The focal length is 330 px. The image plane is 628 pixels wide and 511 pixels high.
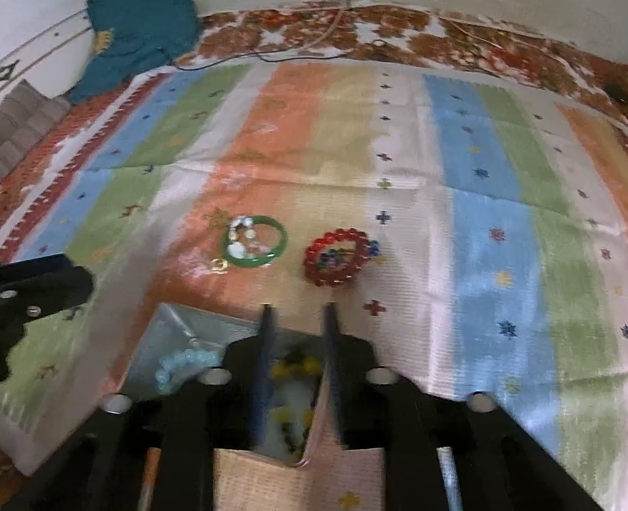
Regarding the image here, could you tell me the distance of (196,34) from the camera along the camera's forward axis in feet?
2.472

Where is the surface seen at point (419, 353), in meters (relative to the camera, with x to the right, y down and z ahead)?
(0.088, 0.082, 0.254)

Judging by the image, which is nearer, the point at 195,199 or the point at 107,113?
the point at 195,199

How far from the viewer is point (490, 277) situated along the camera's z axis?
0.301 meters

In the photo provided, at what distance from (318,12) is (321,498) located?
1.076 m

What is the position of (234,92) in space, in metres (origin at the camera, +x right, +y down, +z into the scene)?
(-0.151, -0.311, 0.554)

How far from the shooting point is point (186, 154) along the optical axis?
44.4cm

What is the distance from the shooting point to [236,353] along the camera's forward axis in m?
0.092

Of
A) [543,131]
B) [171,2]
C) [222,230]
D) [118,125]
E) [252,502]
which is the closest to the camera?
[252,502]

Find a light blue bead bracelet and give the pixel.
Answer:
(186, 363)

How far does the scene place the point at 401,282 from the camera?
0.302 metres

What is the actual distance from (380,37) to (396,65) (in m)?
0.156

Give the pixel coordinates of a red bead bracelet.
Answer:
(337,258)

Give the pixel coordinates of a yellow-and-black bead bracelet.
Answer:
[292,369]

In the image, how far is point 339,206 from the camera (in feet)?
1.202

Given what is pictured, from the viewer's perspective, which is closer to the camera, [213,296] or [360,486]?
[360,486]

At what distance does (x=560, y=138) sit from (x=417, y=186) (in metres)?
0.372

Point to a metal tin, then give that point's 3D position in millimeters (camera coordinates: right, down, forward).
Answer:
[179, 321], at (-111, 56, 248)

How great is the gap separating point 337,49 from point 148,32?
0.569m

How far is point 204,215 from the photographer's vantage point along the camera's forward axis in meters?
0.368

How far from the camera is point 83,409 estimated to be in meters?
0.220
